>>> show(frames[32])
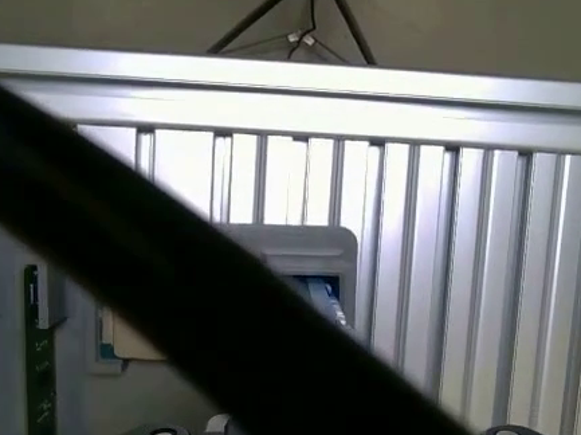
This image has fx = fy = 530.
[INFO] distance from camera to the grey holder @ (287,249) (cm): 26.4
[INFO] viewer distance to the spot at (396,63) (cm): 112.8
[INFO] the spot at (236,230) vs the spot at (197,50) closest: spot at (236,230)
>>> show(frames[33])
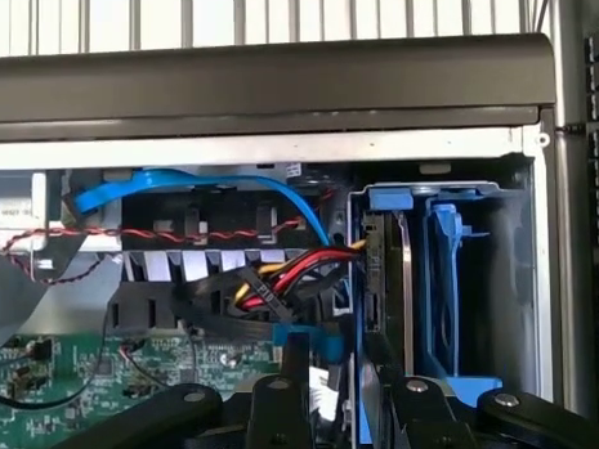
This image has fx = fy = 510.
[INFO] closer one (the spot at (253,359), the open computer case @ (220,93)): open computer case @ (220,93)
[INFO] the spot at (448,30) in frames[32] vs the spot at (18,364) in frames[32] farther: spot at (448,30) in frames[32]
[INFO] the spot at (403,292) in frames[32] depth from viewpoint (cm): 28.3
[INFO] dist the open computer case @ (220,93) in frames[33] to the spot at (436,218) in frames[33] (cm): 10.8
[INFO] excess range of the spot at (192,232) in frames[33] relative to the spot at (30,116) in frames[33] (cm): 5.7
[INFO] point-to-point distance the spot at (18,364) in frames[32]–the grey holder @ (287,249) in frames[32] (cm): 14.9
